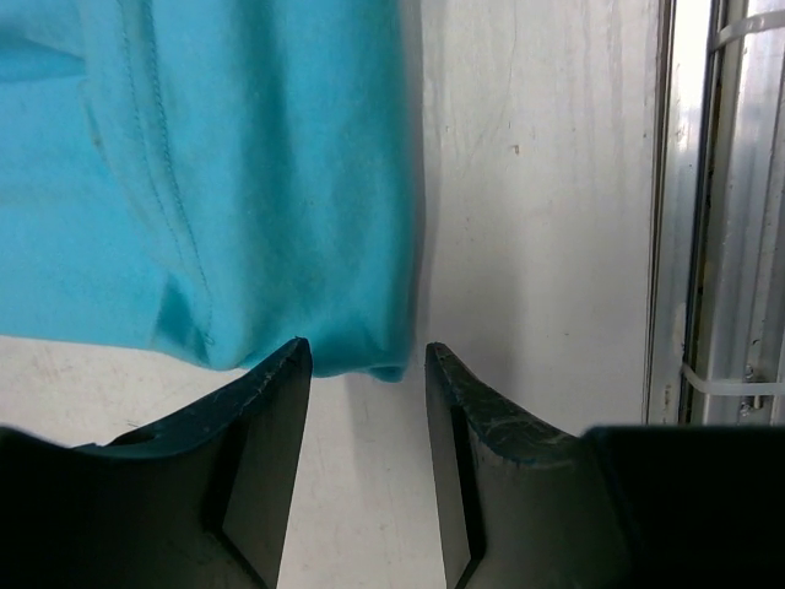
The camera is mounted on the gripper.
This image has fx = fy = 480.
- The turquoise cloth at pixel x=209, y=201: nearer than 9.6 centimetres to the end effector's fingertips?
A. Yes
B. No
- A. Yes
